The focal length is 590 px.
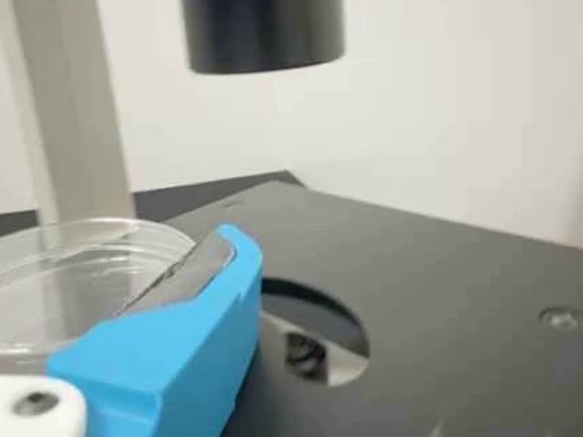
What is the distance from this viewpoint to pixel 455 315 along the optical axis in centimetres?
16.9

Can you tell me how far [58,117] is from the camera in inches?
9.63

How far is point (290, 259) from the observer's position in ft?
0.685

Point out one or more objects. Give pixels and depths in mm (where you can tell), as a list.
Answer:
- petri dish (42, 294)
- stage (470, 329): 163 mm

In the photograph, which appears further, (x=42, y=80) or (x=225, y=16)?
(x=42, y=80)

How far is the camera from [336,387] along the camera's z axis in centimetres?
14.3

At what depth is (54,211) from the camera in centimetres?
25.6

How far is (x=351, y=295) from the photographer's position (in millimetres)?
183

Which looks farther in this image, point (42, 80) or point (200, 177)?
point (200, 177)

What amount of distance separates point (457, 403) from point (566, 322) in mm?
46

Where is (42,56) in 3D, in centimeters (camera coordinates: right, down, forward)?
(-10.2, -6.7, 23.4)

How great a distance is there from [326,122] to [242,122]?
12.6 centimetres

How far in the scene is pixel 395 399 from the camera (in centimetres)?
13.9

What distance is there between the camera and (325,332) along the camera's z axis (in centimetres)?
17.0

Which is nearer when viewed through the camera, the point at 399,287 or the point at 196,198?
the point at 399,287

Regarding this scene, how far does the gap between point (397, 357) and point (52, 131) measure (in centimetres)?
17.4

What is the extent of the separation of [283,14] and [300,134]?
72.1 cm

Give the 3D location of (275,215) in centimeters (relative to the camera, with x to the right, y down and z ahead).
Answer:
(-0.7, -0.1, 24.9)
